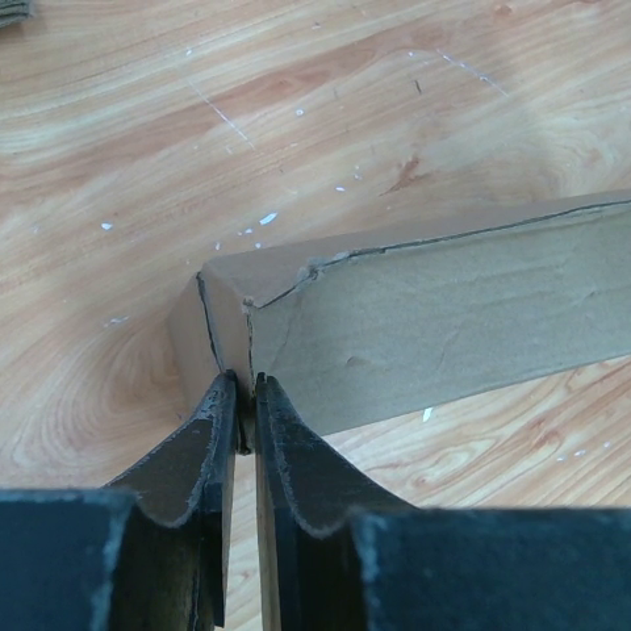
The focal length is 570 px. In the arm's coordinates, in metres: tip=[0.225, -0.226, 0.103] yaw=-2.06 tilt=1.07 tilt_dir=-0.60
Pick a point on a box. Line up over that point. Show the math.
Box: pixel (398, 318)
Going straight down, the gripper lands at: (202, 397)
Offset right in the picture ~ 0.046 m
Offset up in the picture ~ 0.021 m
Picture right, in the arm's axes = (cos(yaw), sin(yaw)) = (cos(-2.06), sin(-2.06)) = (-0.470, -0.883)
Picture up, in the arm's axes = (-sin(yaw), cos(yaw)) = (0.883, -0.470)
Move = offset right * picture right + offset up * picture up = 0.046 * (-0.470, -0.883) + 0.021 * (0.883, -0.470) = (-0.003, -0.050) m
Goal = tip + move = (0.225, -0.226) + (-0.003, -0.050) = (0.222, -0.276) m
Length of the move = sqrt((-0.003)**2 + (-0.050)**2) = 0.050 m
Already lined up (within 0.02 m)? 0.050 >= 0.02, so no
